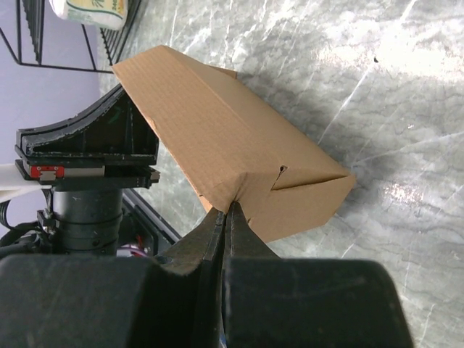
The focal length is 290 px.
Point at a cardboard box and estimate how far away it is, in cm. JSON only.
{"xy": [237, 151], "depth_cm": 14.5}
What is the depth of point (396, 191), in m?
0.203
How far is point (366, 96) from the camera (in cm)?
21.0
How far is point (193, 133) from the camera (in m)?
0.155
